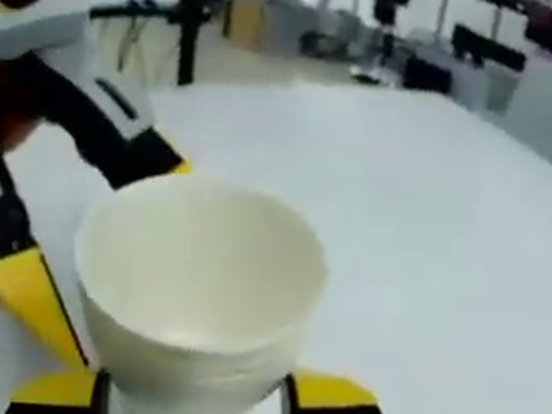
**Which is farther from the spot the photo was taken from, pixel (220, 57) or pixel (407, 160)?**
pixel (220, 57)

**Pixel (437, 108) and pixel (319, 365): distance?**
about 87.0 cm

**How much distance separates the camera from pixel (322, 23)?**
about 538.3 cm

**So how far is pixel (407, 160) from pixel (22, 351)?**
about 51.5 cm

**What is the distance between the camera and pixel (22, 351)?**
about 16.3 cm

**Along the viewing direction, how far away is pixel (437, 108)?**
about 90.0 cm

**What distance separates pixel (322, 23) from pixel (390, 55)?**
about 114.4 cm

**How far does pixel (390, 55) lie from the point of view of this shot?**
about 528.1 cm

